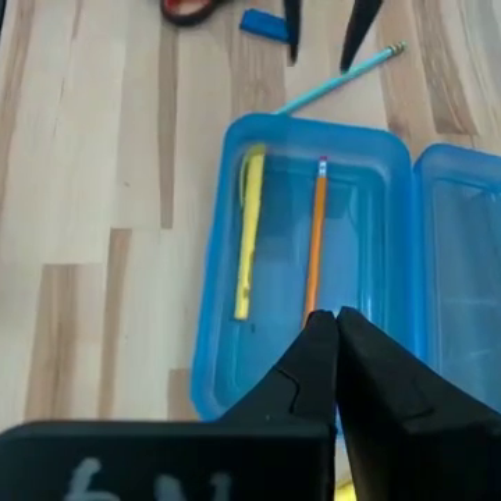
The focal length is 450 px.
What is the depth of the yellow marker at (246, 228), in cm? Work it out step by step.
Physical span ≈ 13.2 cm
Edge pixels: (239, 319), (253, 146)
Span in the image = √((253 - 239)² + (319 - 146)²) = 174 px
Depth = focal length × physical span / span in the image = 450 × 13.2 / 174 = 34.1 cm
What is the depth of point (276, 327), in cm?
31.9
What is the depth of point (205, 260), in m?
0.33
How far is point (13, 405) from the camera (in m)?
0.28
